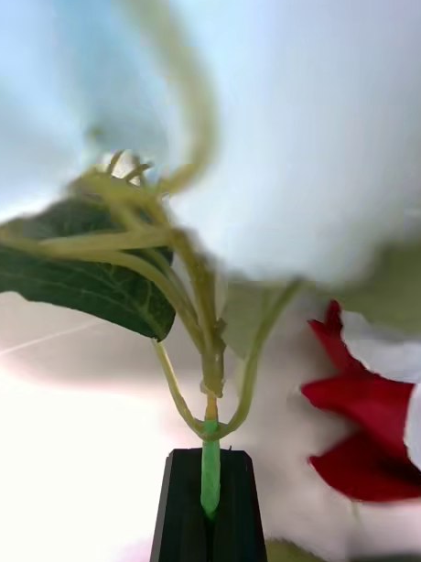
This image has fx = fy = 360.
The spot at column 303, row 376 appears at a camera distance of 14.3 centimetres.
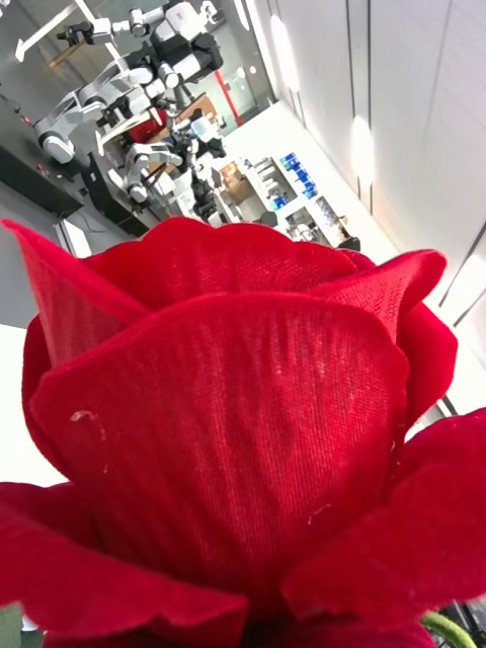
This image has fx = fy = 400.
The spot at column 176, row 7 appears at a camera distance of 222.0 centimetres.
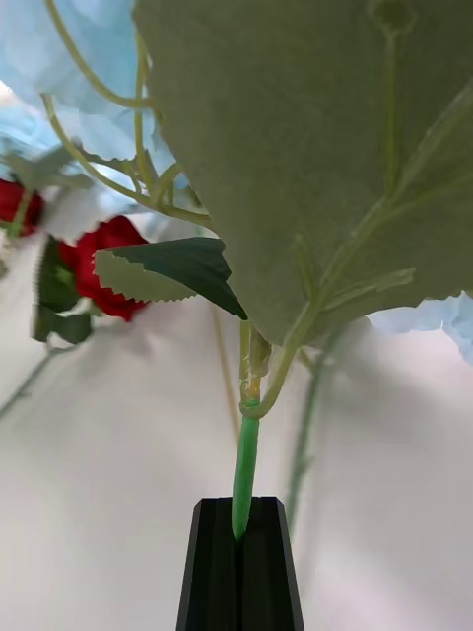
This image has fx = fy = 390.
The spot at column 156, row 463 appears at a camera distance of 27.2 centimetres.
